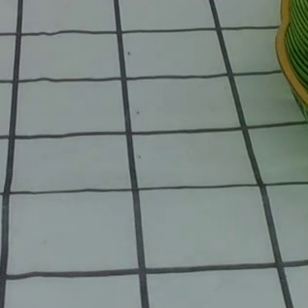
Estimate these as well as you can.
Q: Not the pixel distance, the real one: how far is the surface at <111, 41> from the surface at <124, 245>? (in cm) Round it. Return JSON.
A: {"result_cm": 14}
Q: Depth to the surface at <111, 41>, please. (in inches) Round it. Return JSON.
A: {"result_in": 16}
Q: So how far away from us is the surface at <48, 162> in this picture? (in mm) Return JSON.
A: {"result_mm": 339}
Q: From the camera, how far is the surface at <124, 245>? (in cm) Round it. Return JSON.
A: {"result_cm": 31}
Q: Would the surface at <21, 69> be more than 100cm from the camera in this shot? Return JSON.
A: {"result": false}
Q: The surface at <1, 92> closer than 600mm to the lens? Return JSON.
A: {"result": true}
